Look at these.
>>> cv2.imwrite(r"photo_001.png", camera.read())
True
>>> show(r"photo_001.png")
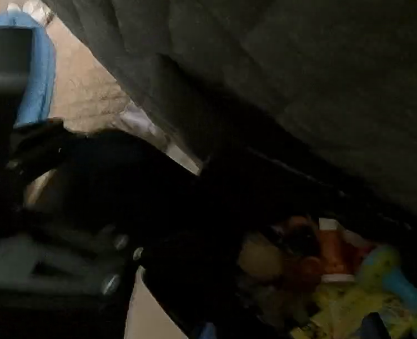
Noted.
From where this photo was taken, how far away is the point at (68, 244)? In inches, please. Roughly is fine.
5

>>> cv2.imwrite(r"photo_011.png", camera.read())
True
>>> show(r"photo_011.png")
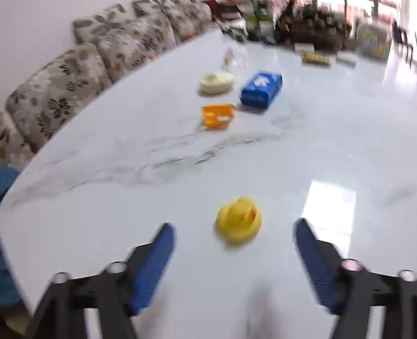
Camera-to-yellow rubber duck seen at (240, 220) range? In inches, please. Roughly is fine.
6

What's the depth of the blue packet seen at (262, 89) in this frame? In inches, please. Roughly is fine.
11

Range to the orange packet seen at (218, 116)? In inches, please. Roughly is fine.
11

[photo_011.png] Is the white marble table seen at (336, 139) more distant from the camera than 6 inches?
Yes

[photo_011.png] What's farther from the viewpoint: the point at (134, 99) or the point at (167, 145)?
point at (134, 99)

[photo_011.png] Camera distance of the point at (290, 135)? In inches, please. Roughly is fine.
10

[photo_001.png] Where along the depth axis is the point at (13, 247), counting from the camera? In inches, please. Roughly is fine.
5

